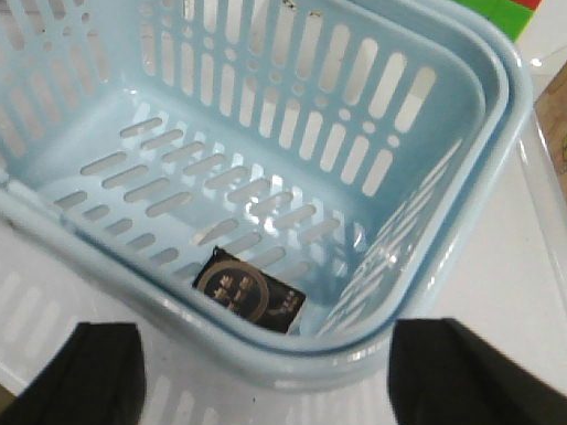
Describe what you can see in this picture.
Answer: A pale blue plastic basket with slotted sides and base sits on a white surface, with a small dark packet lying inside it. Two dark, blurry gripper tips show at the bottom edge. A bit of something green and red is visible behind the basket at the top right.
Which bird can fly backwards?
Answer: The hummingbird can fly backwards.
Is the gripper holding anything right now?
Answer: No, the gripper's jaws are open and don't appear to be holding anything.
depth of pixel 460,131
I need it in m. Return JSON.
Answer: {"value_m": 0.303}
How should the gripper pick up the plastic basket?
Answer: Pinch it gently by the rim.
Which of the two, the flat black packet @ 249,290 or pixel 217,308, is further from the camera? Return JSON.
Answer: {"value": "flat black packet @ 249,290"}
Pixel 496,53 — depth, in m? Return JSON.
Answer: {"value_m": 0.288}
